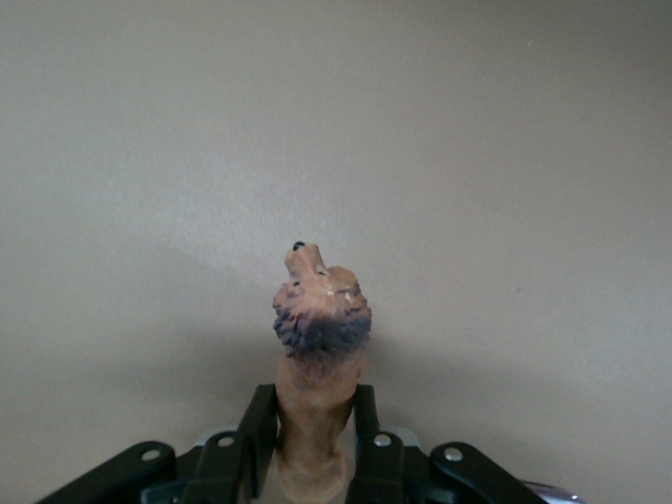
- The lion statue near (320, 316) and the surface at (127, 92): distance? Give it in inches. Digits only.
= 6.6
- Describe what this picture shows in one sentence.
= A small tan lion figurine with a dark mane is positioned between the black fingers of a gripper, against a plain greyish-beige surface.
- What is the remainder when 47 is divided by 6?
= 5
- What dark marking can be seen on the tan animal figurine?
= A dark band around its mane
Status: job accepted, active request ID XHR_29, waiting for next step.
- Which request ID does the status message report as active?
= XHR_29
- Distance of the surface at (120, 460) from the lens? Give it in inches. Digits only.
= 4.2
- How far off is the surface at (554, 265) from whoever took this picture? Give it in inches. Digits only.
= 8.5
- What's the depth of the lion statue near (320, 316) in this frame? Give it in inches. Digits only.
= 4.6
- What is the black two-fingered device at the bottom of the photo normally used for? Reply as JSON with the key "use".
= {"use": "gripping and holding objects"}
